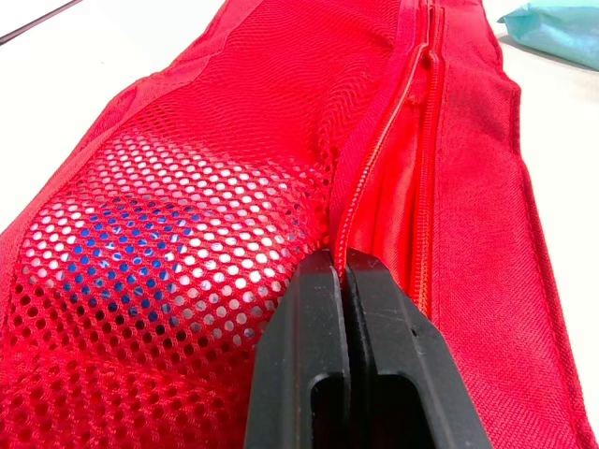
sensor-to-spot at (315, 44) distance = 0.161 meters
depth to the spot at (216, 398) = 0.079 meters
the spot at (220, 405) depth estimate = 0.078 meters
